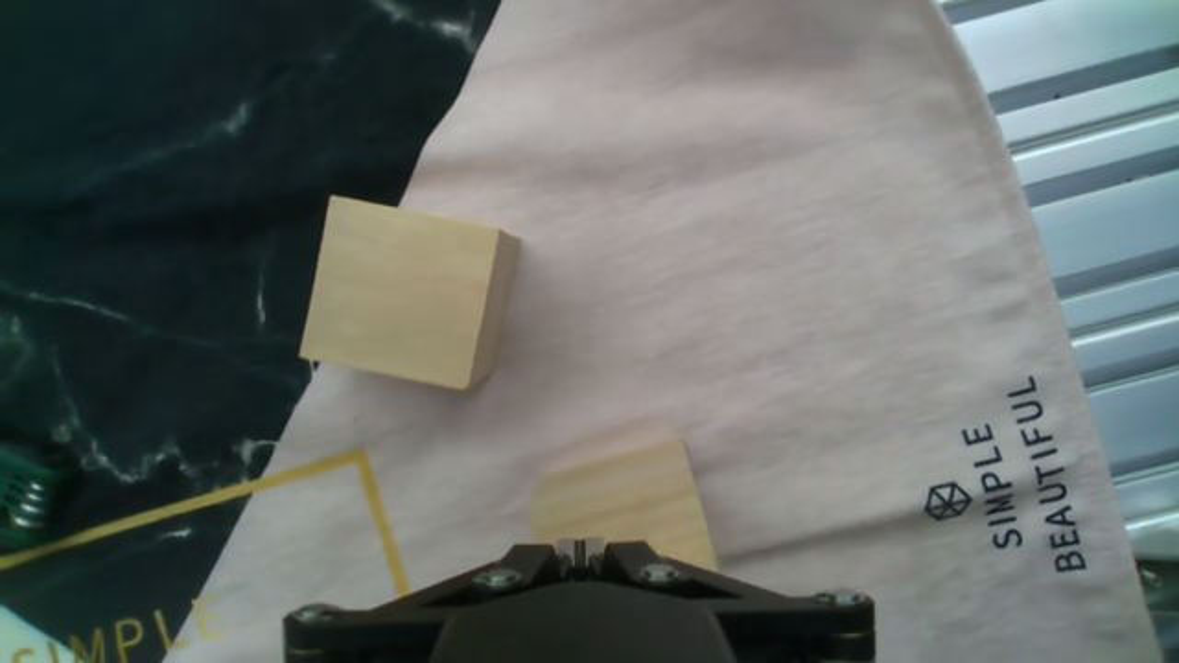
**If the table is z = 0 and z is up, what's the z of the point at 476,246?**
Its height is 58 millimetres.

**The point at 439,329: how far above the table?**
Its height is 58 millimetres.

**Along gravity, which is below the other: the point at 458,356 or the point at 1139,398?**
The point at 1139,398 is lower.

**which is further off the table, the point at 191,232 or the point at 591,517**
It's the point at 591,517.

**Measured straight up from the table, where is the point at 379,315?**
Its height is 59 millimetres.

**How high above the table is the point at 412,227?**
It's 58 millimetres up.

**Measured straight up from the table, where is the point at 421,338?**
Its height is 59 millimetres.

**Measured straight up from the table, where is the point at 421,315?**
It's 58 millimetres up.

